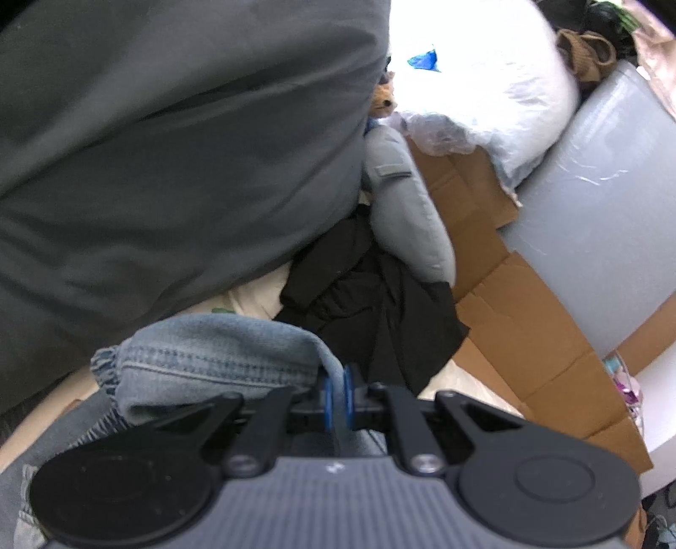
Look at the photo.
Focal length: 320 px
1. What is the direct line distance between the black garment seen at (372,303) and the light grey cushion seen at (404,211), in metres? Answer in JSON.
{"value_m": 0.124}
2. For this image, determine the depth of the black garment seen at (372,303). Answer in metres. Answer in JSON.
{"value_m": 0.390}
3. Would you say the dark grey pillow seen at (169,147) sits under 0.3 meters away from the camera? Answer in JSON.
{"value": true}
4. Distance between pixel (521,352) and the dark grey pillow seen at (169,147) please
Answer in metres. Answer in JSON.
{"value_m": 0.702}
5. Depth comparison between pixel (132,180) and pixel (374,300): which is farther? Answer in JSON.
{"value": "pixel (374,300)"}
